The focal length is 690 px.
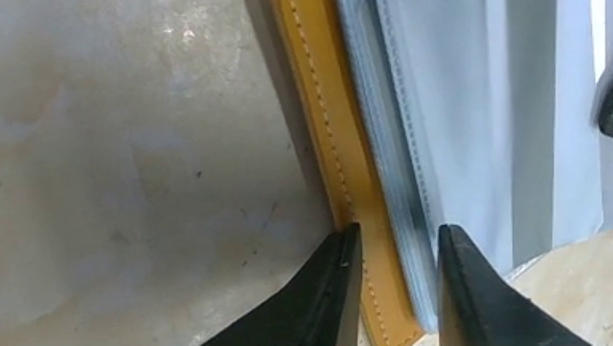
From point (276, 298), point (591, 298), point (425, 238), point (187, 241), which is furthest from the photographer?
point (591, 298)

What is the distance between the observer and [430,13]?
13.0 cm

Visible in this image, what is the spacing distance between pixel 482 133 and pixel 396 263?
36 mm

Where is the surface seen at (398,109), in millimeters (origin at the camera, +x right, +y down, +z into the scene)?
(19, -13, 136)

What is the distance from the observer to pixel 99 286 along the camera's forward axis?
12.7cm

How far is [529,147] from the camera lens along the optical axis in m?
0.158

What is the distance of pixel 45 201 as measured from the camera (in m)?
0.116

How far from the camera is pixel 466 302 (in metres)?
0.101

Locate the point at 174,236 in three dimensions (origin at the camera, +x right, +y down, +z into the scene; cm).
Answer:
(-2.4, 1.2, 13.1)

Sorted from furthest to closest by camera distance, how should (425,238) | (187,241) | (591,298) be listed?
(591,298), (425,238), (187,241)

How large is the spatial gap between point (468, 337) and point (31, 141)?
7.2cm

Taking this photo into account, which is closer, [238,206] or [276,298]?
[276,298]

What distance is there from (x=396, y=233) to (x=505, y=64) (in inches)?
1.73

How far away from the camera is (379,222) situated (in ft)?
0.494

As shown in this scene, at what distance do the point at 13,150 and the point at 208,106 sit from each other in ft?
0.103

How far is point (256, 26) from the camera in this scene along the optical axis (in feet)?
0.404

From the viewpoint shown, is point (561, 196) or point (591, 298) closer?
point (561, 196)

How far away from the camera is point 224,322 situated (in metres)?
0.145

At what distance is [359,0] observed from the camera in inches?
4.83

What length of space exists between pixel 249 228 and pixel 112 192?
2.9 cm

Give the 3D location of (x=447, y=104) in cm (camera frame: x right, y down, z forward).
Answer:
(3.0, -1.4, 14.1)

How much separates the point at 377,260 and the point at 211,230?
0.134 feet
